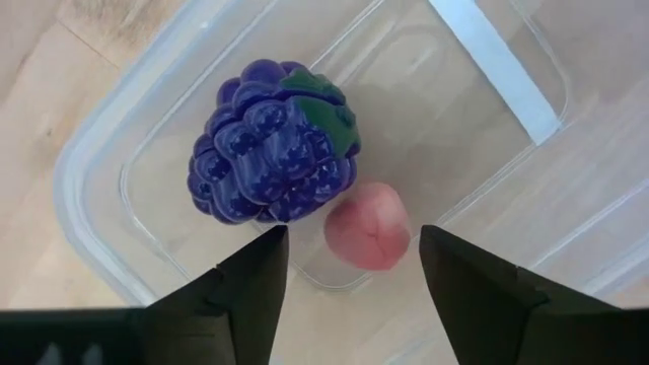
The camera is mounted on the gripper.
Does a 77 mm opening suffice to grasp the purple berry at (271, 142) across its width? yes
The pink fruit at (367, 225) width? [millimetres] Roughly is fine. About 30 mm.
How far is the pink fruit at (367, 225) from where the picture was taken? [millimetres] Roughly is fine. It's 112 mm away.
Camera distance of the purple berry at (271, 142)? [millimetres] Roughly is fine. 90 mm, roughly.
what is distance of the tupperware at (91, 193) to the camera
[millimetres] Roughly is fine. Somewhere near 142 mm.
